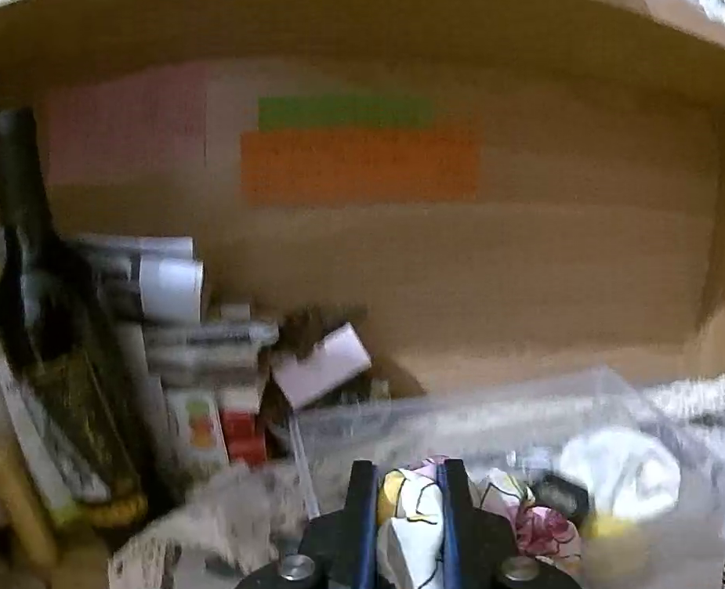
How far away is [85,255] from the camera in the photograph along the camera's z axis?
258 mm

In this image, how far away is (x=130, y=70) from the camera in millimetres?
340

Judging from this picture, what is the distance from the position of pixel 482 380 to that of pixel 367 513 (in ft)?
1.36

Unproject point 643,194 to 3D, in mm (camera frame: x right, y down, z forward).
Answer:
(296, -116, 446)

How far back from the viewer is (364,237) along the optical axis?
42.2 centimetres

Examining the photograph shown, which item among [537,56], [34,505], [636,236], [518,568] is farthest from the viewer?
[636,236]

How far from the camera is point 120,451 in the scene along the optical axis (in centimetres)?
24.2

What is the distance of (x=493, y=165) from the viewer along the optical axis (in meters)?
0.42

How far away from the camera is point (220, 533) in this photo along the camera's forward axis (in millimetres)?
234

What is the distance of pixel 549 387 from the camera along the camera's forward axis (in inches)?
13.81

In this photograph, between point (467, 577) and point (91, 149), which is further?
point (91, 149)

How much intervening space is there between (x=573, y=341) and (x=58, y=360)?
1.559ft

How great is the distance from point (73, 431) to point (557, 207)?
0.44 metres

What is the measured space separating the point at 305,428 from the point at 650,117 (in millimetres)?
453

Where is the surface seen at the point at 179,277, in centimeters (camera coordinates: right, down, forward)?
(-11.3, -1.2, 28.1)

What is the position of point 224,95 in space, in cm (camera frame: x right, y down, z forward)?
(-11.6, -16.7, 36.5)

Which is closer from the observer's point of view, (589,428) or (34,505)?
(34,505)

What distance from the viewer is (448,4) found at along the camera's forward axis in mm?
223

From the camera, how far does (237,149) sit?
0.38 meters

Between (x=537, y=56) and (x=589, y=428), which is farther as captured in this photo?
(x=589, y=428)

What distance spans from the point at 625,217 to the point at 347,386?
13.28 inches

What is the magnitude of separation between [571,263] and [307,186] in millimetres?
272

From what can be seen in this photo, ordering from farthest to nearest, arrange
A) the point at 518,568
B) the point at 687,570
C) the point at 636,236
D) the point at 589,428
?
the point at 636,236 → the point at 589,428 → the point at 687,570 → the point at 518,568
